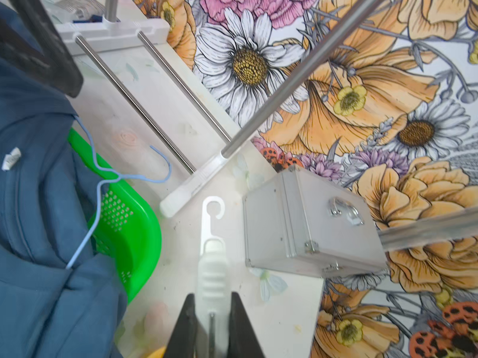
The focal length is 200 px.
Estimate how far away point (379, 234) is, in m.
0.562
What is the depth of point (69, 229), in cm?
21.2
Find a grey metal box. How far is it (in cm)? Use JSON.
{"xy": [303, 239], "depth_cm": 32.9}
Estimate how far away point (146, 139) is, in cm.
43.1
